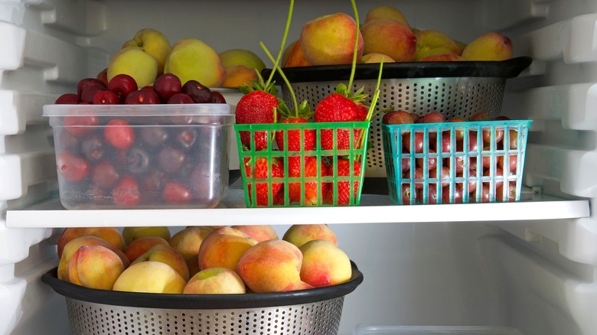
I need to know: is the clear plastic container at pixel (141, 154) over 200 centimetres from the camera?
a: No
b: Yes

a

I'm wondering how far the green plastic basket at pixel (455, 161) is from the clear plastic container at pixel (141, 154).
a: 25.3 centimetres
b: 51.9 centimetres
c: 17.7 centimetres
d: 36.3 centimetres

a

Estimate the camera's range to the perforated colander basket at pixel (410, 91).
a: 43.4 centimetres
b: 90.6 centimetres

b

distance camera the green plastic basket at pixel (455, 161)
a: 84.5 centimetres
b: 125.1 centimetres

a

